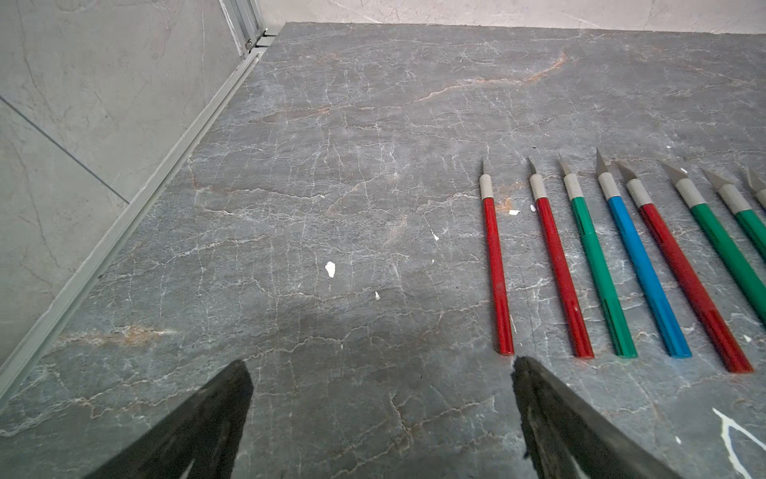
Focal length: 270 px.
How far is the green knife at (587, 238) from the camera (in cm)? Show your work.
True size ≈ 12.8 cm
Endpoints: (562, 160), (627, 357)
Apparent size = √((627 - 562)² + (357 - 160)²) = 207 px
Depth = focal length × true size / apparent size = 270 × 12.8 / 207 = 16.7 cm
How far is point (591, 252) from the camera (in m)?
0.163
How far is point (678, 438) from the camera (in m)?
0.119
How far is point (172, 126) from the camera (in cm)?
30.1
